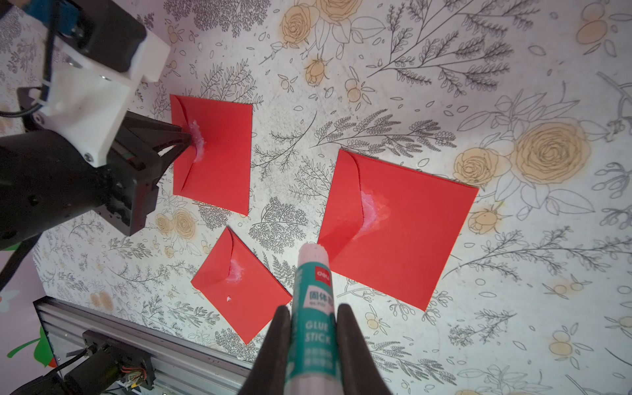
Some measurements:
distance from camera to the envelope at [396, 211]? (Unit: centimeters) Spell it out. Nineteen centimetres.
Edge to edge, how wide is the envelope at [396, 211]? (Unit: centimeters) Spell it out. Eleven centimetres.
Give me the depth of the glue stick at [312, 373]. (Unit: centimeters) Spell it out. Six centimetres.
